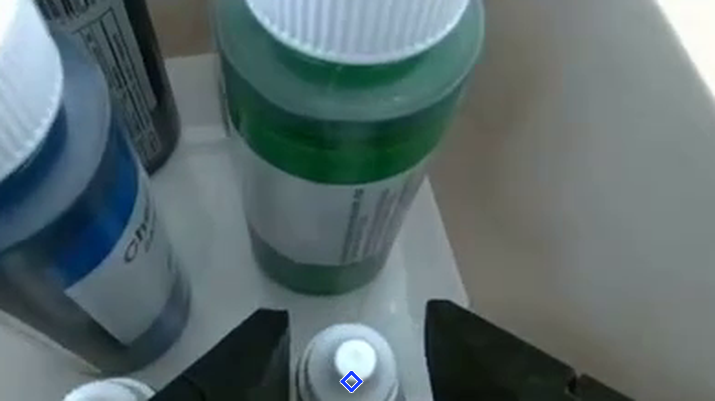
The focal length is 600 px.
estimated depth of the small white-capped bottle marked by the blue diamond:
10.8 cm
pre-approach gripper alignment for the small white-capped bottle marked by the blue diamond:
left 0.2 cm and down 1.0 cm
